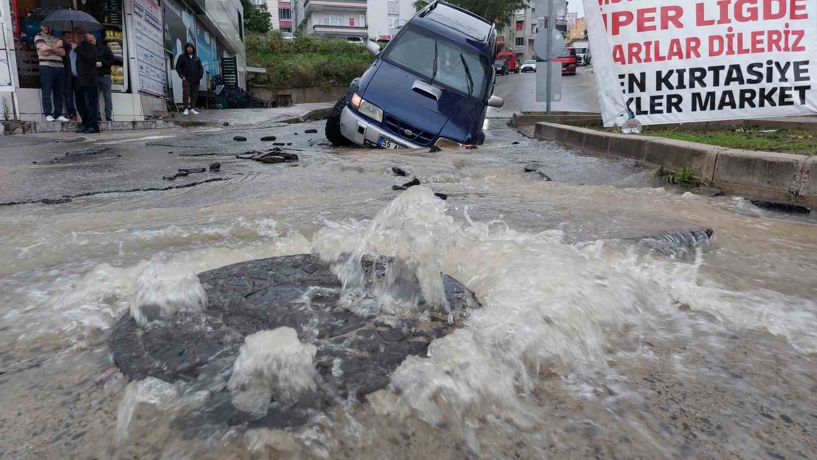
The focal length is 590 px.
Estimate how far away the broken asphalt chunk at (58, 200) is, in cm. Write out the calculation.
Edges: (40, 201), (71, 200)
Physical size ≈ 21.0 cm
Apparent size = √((71 - 40)² + (201 - 200)²) = 31 px
Distance from the camera = focal length × physical size / apparent size = 590 × 21.0 / 31 = 399.7 cm
